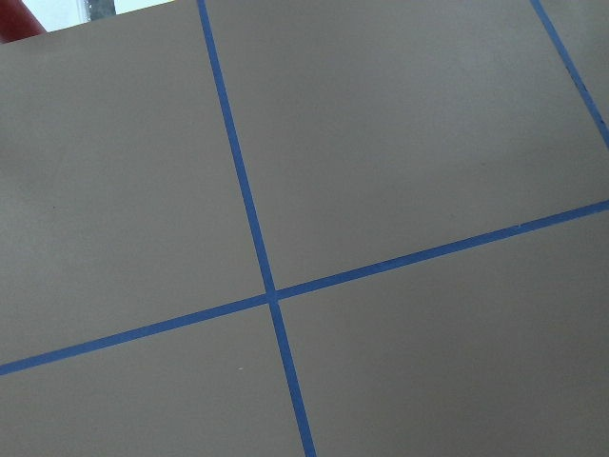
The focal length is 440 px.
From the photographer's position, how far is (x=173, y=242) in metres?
0.471

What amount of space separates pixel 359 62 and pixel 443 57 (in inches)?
3.94

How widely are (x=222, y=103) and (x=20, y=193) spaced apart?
0.248 meters

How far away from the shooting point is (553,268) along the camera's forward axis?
0.445 meters

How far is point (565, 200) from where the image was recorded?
0.466 meters

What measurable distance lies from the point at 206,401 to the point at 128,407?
0.075 meters

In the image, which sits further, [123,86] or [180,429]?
[123,86]

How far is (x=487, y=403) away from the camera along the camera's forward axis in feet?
1.352

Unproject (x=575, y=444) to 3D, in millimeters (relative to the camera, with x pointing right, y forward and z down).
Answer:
(245, 398, 193)

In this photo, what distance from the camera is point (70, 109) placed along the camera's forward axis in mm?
525

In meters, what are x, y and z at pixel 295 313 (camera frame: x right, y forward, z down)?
(-0.010, 0.445, 0.083)

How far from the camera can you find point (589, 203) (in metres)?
0.464

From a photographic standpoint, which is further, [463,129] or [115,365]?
[463,129]

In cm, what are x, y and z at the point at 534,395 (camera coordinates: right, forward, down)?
(21.4, 41.2, 15.3)

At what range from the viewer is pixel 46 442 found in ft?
1.376

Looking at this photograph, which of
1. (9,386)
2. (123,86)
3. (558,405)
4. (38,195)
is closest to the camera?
(558,405)

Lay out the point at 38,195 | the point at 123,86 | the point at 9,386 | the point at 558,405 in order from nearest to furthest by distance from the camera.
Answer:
1. the point at 558,405
2. the point at 9,386
3. the point at 38,195
4. the point at 123,86

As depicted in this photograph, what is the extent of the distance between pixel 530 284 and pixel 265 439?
29.9cm

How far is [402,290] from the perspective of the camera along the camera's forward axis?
1.464ft

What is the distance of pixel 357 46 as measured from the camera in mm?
534

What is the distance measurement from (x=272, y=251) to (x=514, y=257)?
247 millimetres

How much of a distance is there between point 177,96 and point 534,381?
48.6 cm

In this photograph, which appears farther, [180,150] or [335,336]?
[180,150]
